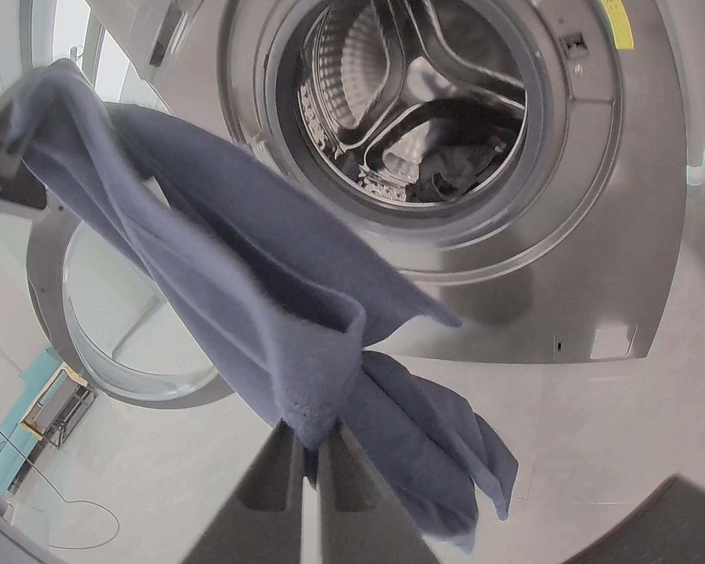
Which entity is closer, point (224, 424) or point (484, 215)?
point (484, 215)

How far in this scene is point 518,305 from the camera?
0.353m

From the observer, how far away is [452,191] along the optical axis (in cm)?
36.1

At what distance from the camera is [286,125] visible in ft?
1.022

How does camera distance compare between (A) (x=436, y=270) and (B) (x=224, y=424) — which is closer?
(A) (x=436, y=270)

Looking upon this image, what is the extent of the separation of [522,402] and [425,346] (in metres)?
0.209

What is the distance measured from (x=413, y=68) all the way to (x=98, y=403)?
2858 mm

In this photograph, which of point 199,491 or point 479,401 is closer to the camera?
point 479,401

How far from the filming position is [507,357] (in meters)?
0.443

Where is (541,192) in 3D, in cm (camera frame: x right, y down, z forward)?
(19.9, -8.8, 24.1)

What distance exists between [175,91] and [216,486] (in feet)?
2.899

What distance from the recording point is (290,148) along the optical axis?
1.070 feet

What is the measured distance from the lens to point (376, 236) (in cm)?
37.8

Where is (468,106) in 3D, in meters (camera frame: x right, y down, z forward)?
(0.233, -0.326, 0.433)

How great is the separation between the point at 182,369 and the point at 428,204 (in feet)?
1.478

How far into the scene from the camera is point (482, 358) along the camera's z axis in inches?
18.78

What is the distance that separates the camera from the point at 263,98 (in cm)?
27.2

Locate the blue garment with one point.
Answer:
[273, 286]
